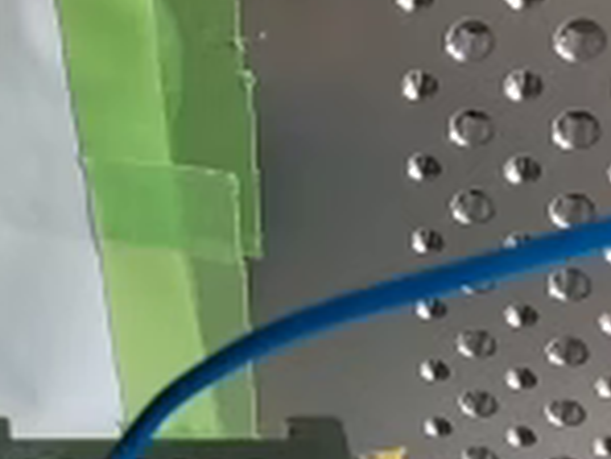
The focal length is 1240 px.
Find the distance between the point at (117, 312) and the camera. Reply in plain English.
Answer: It's about 329 mm away.
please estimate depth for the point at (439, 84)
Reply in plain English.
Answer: Depth: 264 mm.
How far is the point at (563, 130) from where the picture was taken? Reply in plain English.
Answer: It's 264 mm away.
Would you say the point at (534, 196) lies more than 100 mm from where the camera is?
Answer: Yes.
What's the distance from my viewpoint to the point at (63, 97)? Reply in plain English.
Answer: 289 mm or so.
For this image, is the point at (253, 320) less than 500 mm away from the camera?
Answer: Yes.
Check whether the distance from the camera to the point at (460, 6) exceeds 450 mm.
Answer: No.
